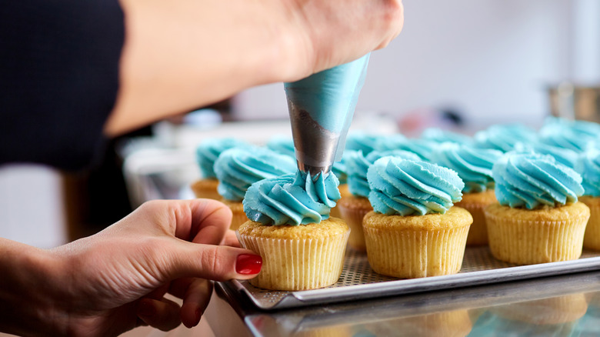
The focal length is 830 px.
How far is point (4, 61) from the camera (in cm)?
33.9
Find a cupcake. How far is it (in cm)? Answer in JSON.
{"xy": [415, 218], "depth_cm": 56.6}
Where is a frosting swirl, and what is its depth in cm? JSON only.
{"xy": [412, 187], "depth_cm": 55.6}
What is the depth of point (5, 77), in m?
0.34
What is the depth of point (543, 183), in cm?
57.4
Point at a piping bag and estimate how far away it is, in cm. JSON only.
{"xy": [324, 114], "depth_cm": 48.7}
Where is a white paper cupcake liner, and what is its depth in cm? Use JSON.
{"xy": [298, 261], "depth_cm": 54.2}
